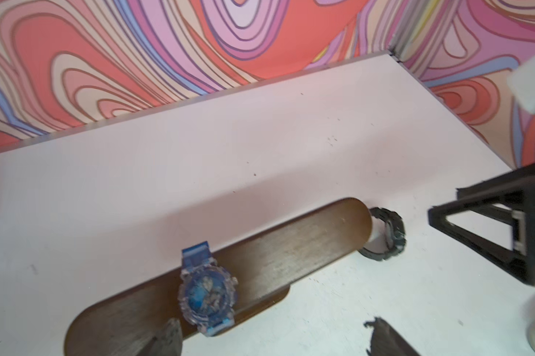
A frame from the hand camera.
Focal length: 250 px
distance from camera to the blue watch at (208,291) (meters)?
0.168

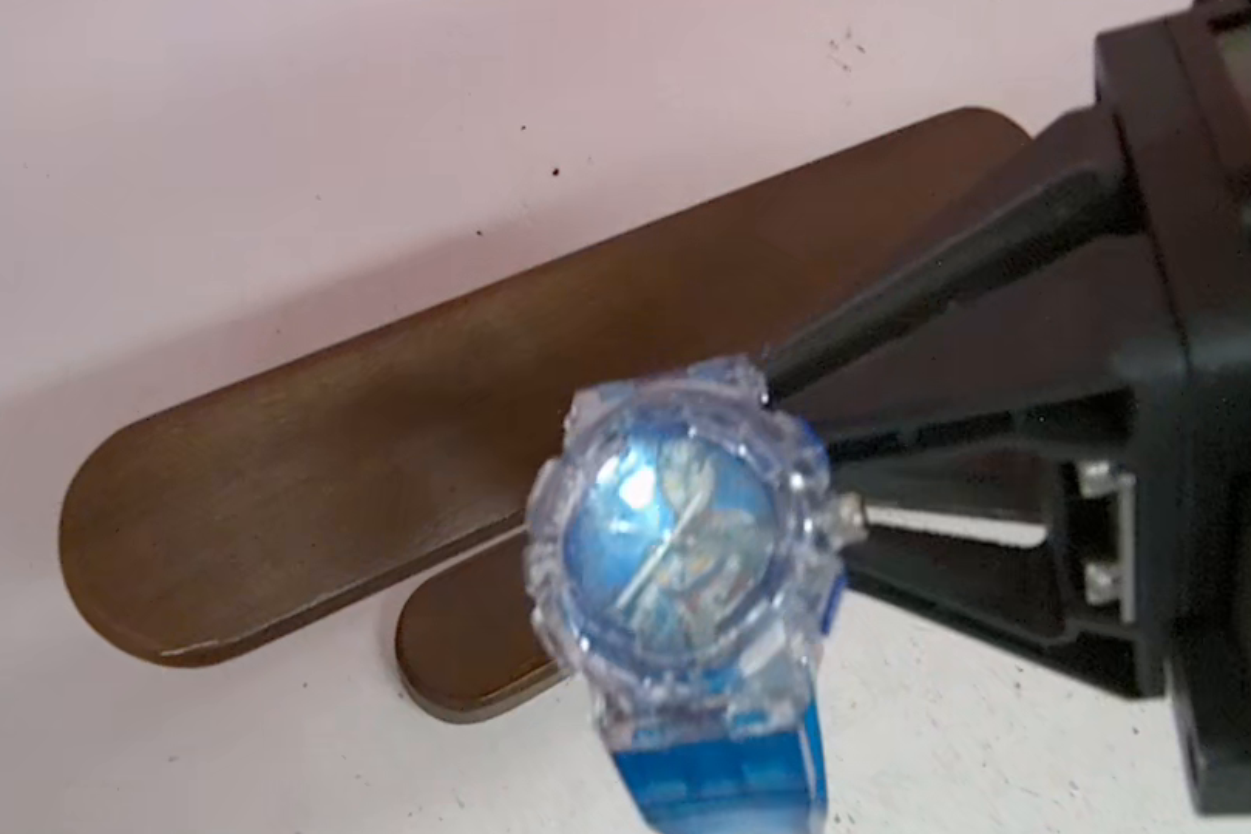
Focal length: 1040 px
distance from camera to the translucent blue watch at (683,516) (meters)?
0.120

